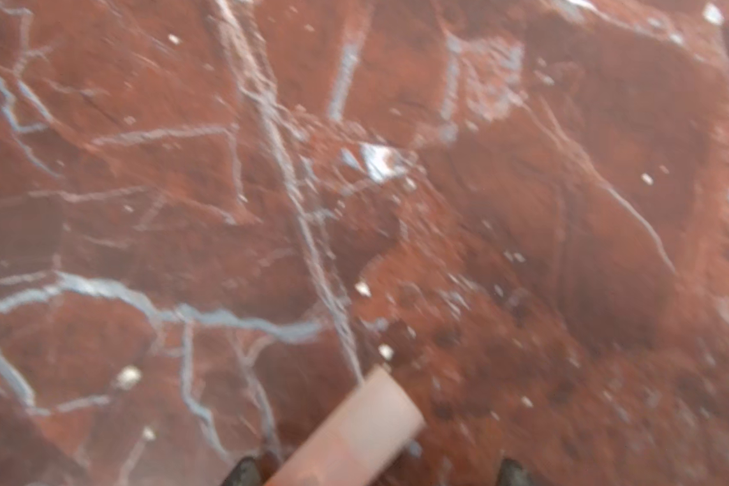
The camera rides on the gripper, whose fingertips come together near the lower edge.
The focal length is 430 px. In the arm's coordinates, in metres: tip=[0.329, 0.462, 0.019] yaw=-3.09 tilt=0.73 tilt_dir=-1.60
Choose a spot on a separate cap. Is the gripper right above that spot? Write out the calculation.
Separate cap: at (370, 427)
Spot straight below the gripper: (366, 473)
Gap right in the picture ≈ 0.000 m
Gap up in the picture ≈ 0.009 m
Picture right, in the arm's axes = (cos(yaw), sin(yaw)) = (cos(-3.09), sin(-3.09)) = (-0.999, -0.052)
Picture up, in the arm's axes = (-sin(yaw), cos(yaw)) = (0.052, -0.999)
Move = gap right × picture right + gap up × picture up = 0.000 × (-0.999, -0.052) + 0.009 × (0.052, -0.999) = (0.000, -0.009) m
New position = tip + move = (0.329, 0.462) + (0.000, -0.009) = (0.329, 0.453) m
Length of the move = √(0.000² + (-0.009)²) = 0.009 m
Lined up (within 0.02 m)? 0.009 < 0.02, so yes
